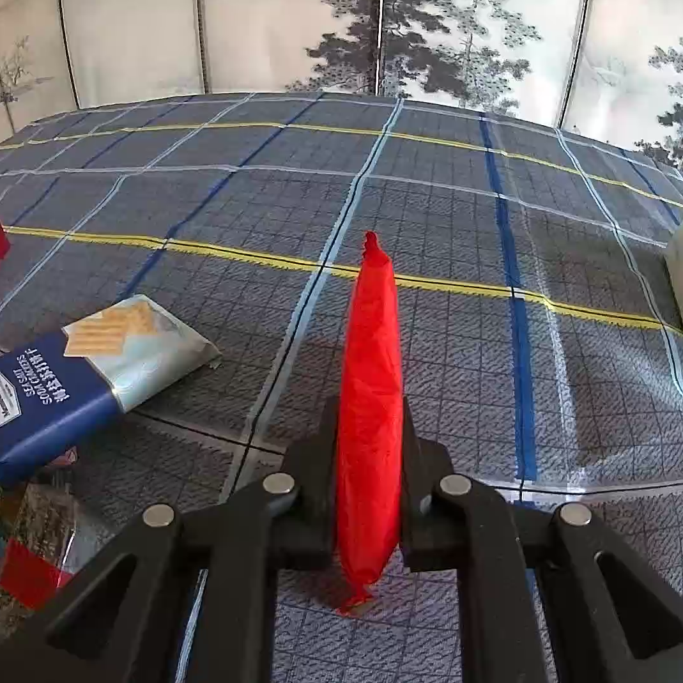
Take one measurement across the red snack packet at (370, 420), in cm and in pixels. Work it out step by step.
Physical size ≈ 1.5 cm
Opposite edges: (339, 420), (402, 422)
Apparent size = √((402 - 339)² + (422 - 420)²) = 63 px
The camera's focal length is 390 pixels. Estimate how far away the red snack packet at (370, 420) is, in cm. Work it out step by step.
Depth = focal length × physical size / apparent size = 390 × 1.5 / 63 = 9.3 cm
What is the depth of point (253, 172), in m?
0.29
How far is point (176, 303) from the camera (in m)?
0.19
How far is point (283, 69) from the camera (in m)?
0.86
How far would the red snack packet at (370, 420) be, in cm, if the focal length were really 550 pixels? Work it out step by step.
Depth = focal length × physical size / apparent size = 550 × 1.5 / 63 = 13.1 cm
